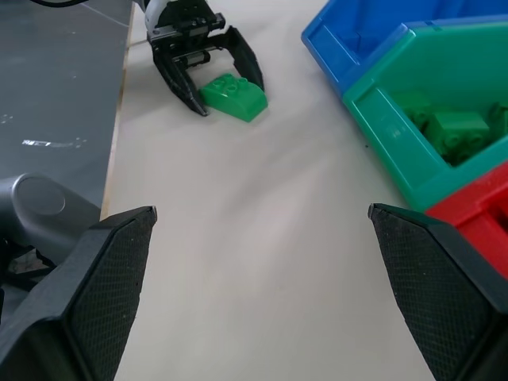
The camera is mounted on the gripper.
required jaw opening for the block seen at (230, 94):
1.4 inches
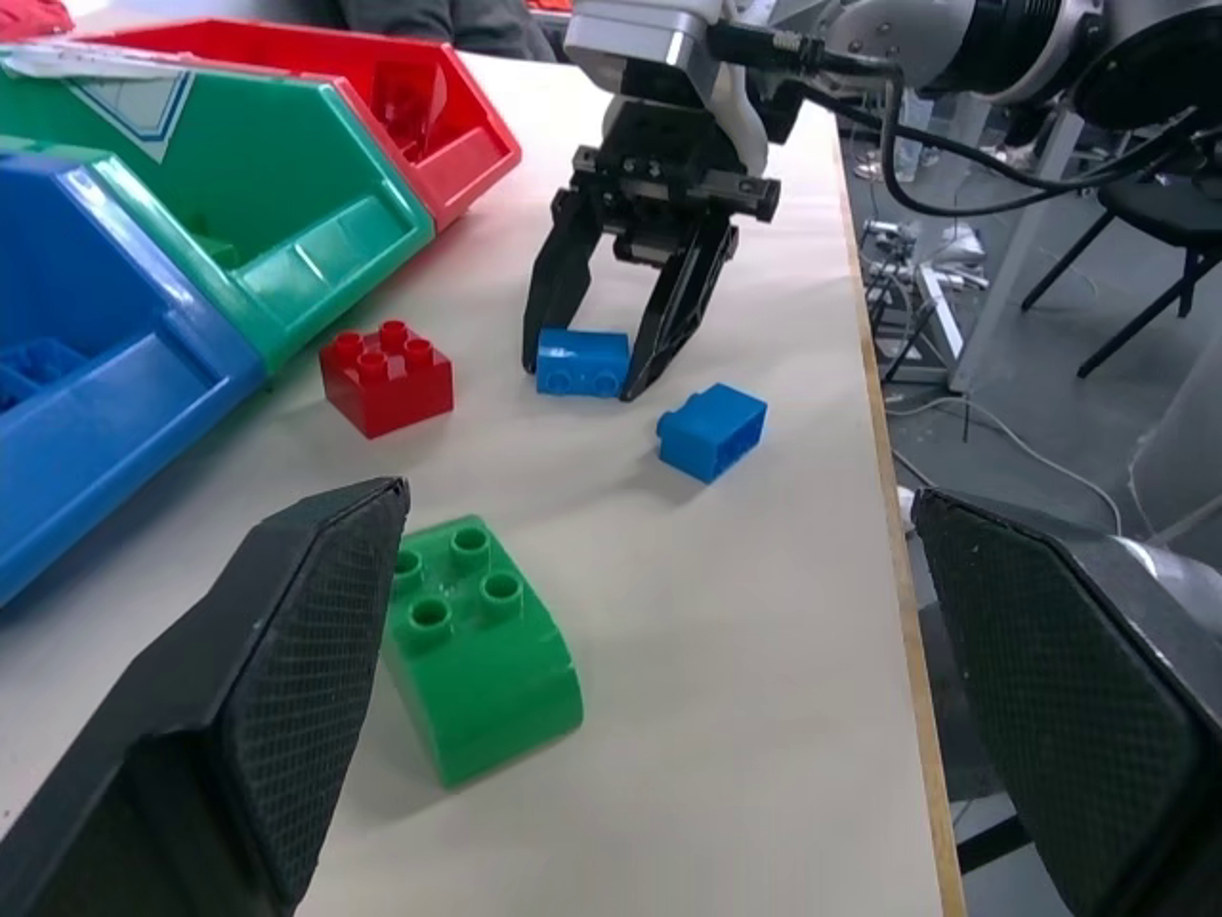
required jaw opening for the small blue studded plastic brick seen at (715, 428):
0.9 inches
